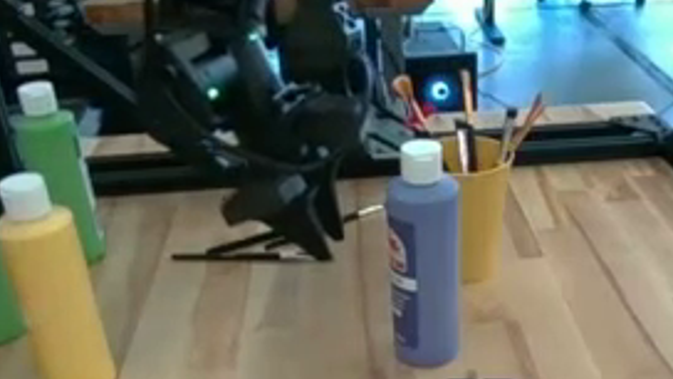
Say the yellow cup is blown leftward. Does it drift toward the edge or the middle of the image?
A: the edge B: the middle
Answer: B: the middle
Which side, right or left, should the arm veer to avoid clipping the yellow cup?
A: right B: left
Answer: B: left
